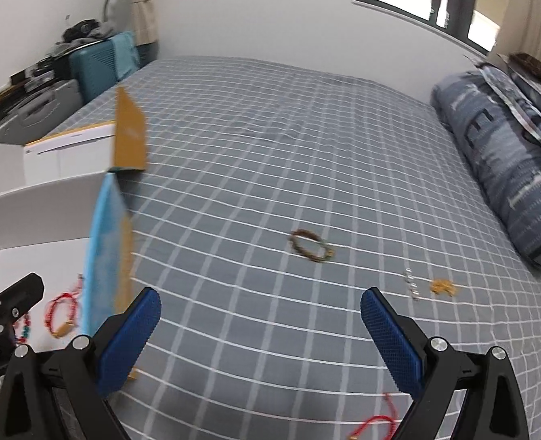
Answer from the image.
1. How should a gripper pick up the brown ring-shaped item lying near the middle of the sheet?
Pinch one side of the ring gently from above and lift it without dragging the sheet.
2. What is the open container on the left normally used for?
Storing or carrying things
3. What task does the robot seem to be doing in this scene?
It seems to be gathering small bracelet-like items from the bed into a box.
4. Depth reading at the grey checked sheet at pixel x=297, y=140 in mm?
611
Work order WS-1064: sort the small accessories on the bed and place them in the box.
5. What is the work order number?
WS-1064
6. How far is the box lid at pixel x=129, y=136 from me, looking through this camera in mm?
332
